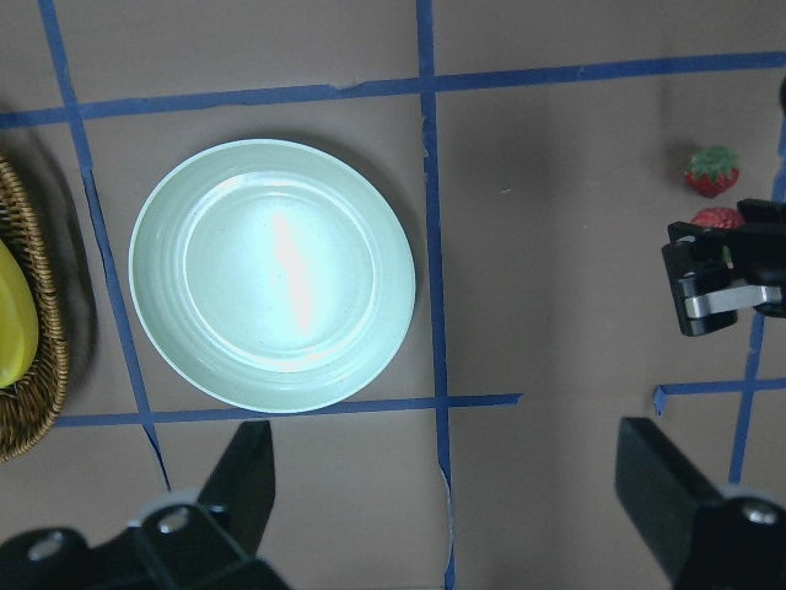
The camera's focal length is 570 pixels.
Is it a mistake to try to cover the strawberry at (714, 172) with a cloth cut exactly to the outline of the plate at (272, 269)? No.
Should a rope on the plate at (272, 269) be pulled rightwards to centre it in the frame? Yes.
